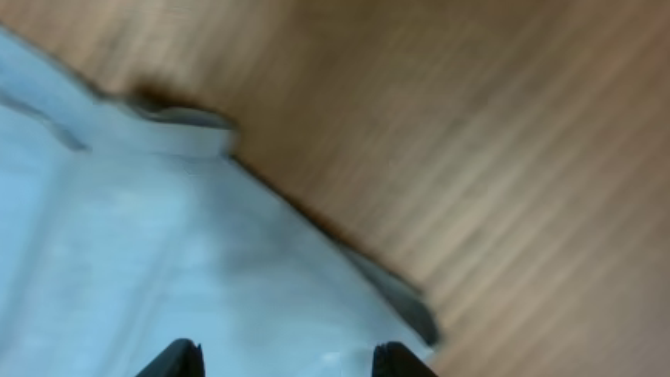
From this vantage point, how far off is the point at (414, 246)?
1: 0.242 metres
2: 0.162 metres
2
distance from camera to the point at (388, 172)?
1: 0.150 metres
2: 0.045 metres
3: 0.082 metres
1
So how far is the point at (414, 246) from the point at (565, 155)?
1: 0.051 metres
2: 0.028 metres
1
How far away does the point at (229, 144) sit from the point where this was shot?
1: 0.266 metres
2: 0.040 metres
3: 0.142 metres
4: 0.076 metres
3
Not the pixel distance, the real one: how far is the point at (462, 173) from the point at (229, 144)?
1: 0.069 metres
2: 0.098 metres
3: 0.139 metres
1
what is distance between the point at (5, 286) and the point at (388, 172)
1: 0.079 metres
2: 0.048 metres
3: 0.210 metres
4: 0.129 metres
4
